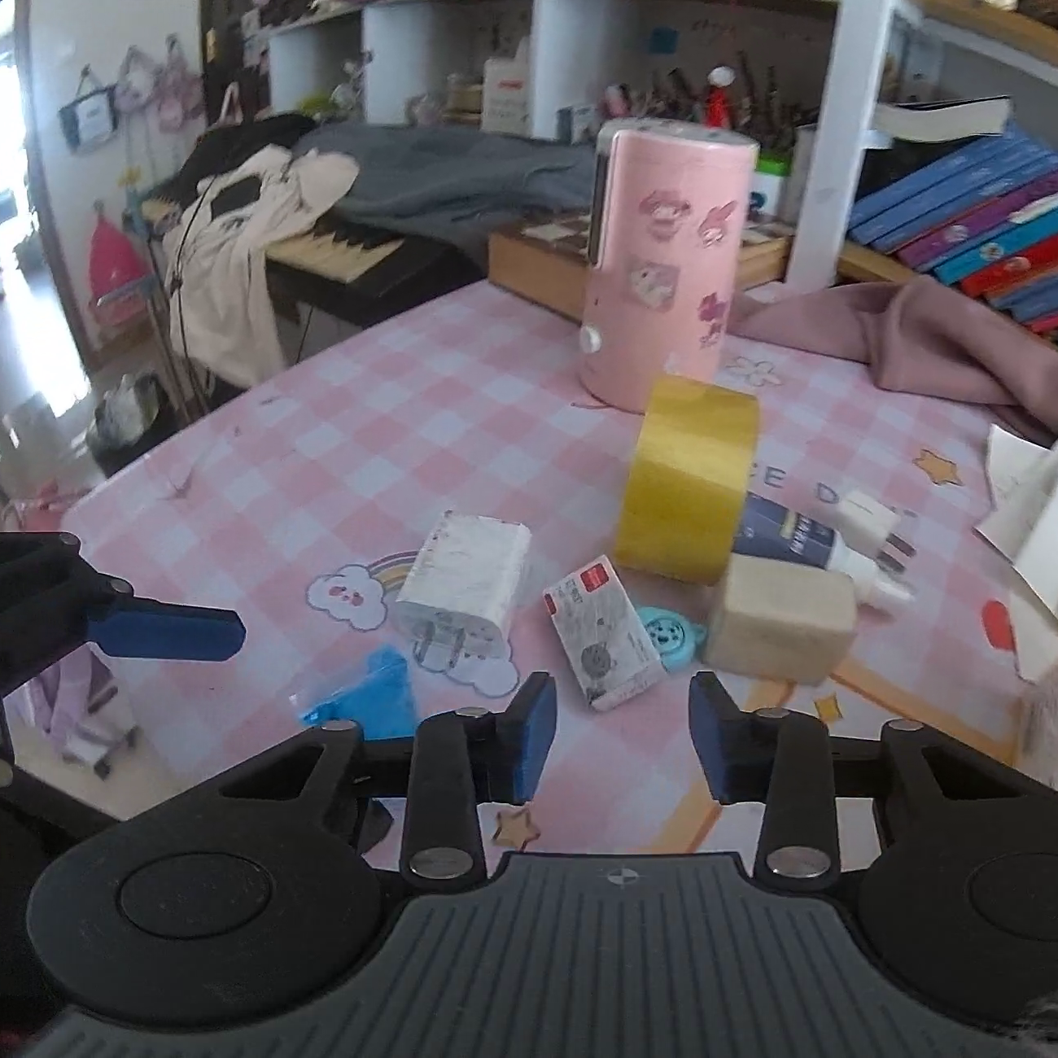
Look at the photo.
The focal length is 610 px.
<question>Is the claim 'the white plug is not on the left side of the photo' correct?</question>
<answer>Yes.</answer>
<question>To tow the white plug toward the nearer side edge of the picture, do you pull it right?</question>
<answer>Yes.</answer>
